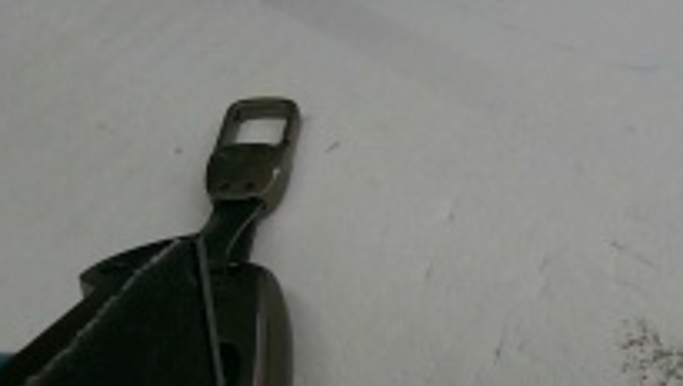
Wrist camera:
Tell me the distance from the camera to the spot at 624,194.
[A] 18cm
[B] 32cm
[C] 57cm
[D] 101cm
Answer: [A] 18cm
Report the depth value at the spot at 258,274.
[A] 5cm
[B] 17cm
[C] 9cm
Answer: [B] 17cm
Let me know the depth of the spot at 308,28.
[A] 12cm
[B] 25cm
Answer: [B] 25cm
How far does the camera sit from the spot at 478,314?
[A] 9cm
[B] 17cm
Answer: [B] 17cm
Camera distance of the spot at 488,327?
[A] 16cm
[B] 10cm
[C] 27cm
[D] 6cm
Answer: [A] 16cm
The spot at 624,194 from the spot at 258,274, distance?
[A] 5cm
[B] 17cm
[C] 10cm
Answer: [C] 10cm
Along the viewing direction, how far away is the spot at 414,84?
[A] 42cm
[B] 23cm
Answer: [B] 23cm
